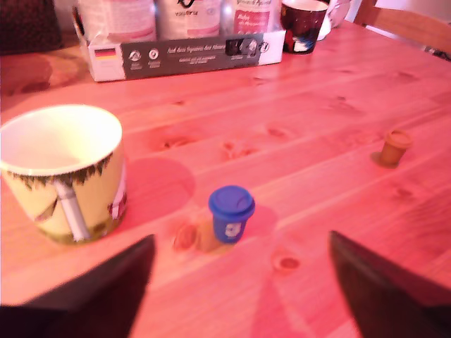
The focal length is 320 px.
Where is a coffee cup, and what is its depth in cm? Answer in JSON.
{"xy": [79, 193], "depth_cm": 21.2}
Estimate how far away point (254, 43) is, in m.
0.51
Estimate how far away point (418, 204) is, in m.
0.31
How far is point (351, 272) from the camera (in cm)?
10.6
